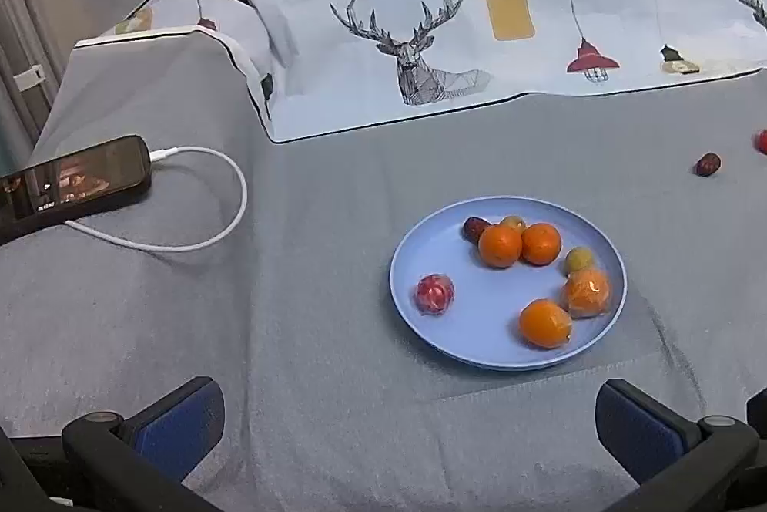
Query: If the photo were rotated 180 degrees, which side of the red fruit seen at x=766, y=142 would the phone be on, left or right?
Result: right
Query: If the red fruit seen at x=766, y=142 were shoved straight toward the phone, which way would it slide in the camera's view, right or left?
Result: left
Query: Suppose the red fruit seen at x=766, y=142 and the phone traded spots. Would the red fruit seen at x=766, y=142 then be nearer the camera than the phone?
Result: yes
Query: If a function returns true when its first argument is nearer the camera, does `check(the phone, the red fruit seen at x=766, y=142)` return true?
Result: yes
